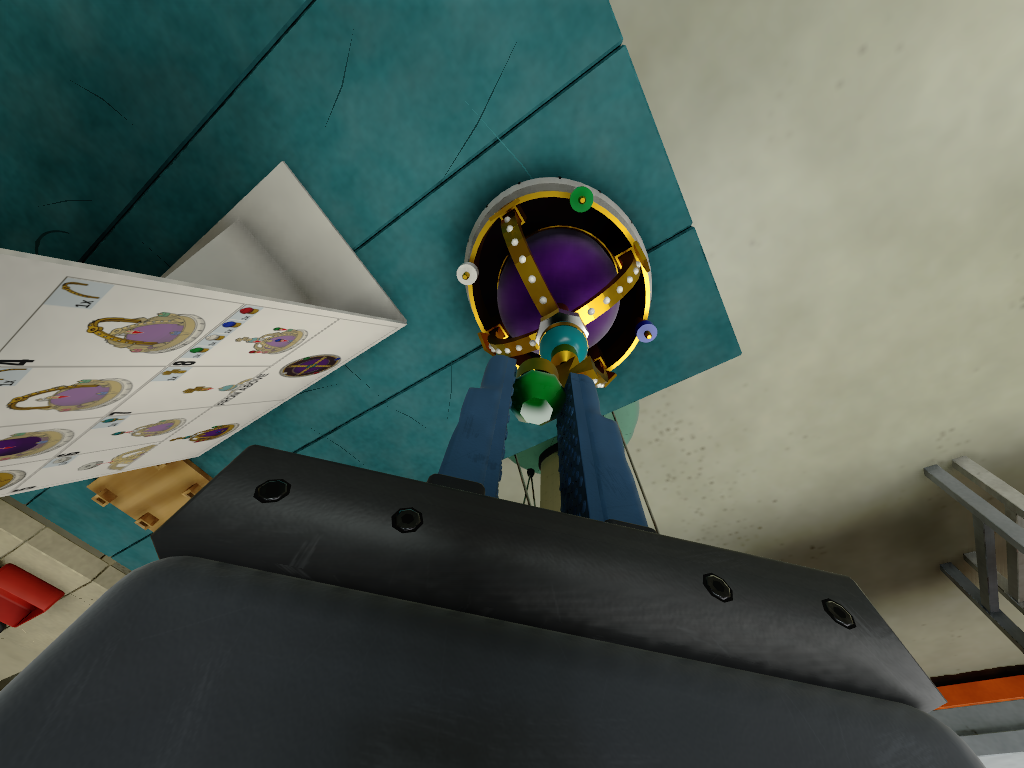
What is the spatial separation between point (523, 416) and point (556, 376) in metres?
0.02

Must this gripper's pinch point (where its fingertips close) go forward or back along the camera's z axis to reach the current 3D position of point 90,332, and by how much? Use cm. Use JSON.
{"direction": "forward", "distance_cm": 7.3}

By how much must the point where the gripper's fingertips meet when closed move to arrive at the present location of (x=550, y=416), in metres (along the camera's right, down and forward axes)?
(0.004, 0.011, -0.016)

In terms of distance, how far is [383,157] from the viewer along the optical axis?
0.36m

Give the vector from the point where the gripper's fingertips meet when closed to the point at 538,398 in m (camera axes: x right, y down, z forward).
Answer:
(-0.001, 0.004, -0.019)

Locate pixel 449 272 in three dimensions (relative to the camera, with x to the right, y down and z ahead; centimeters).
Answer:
(-6.8, -12.1, 40.6)

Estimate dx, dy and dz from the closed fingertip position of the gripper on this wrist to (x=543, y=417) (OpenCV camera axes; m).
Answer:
(0.001, 0.011, -0.016)

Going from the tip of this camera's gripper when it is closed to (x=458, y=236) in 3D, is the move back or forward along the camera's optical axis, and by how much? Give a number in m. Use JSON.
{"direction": "forward", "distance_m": 0.235}

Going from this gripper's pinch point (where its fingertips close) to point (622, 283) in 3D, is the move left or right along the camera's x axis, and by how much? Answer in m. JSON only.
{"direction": "right", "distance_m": 0.078}

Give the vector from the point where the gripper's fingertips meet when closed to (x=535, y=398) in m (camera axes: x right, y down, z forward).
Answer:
(-0.002, 0.004, -0.019)

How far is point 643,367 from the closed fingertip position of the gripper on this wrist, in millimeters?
327

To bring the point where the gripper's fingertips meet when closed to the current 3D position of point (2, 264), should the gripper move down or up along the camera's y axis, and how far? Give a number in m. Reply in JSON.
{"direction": "up", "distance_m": 0.053}

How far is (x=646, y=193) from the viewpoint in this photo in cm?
35.5

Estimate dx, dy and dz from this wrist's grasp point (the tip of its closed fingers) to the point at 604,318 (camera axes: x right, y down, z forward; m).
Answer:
(0.075, -0.061, 0.190)

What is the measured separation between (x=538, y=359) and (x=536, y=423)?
0.095ft

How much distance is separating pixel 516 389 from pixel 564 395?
0.72 inches

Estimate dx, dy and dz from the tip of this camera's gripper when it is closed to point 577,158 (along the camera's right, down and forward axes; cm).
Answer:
(5.0, -20.9, 19.3)

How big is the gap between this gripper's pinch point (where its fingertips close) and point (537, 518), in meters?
0.09

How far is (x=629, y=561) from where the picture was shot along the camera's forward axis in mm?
60

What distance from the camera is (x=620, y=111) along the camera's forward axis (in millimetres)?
326
